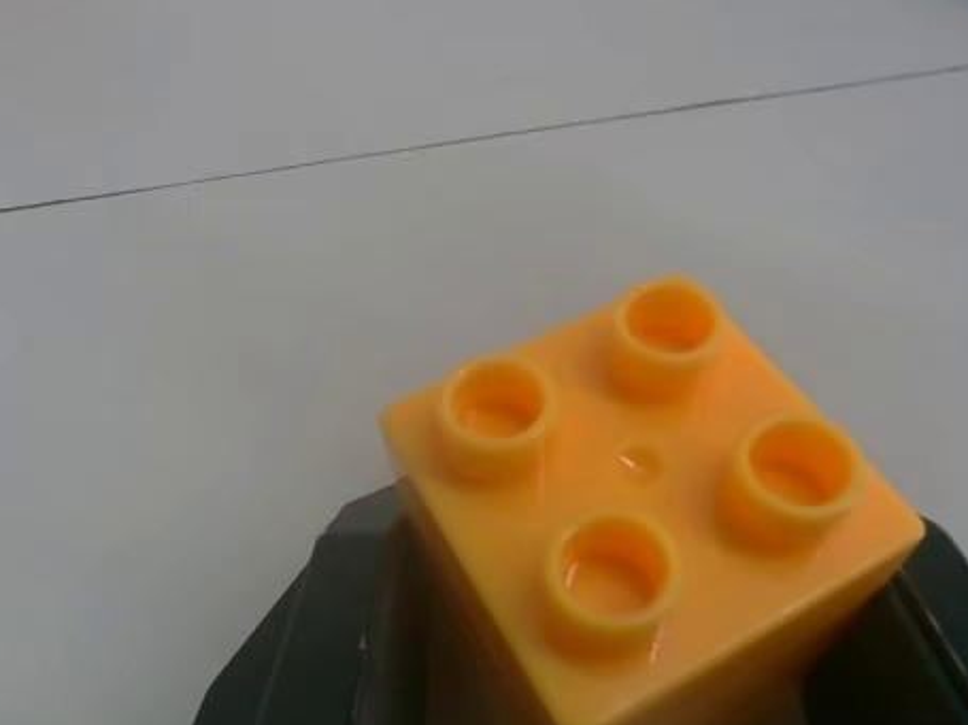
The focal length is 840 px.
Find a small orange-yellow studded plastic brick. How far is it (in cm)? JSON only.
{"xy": [654, 532], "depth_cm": 6.6}
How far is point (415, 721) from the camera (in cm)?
8.6
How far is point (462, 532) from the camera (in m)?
0.072
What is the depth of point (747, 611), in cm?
6.6
